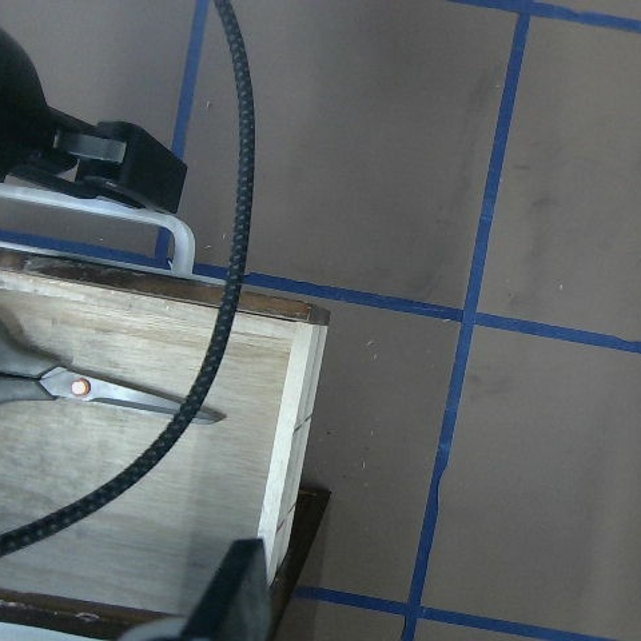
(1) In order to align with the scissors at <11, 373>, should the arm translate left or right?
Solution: Left
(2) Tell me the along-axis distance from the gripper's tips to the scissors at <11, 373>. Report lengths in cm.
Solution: 18.3 cm
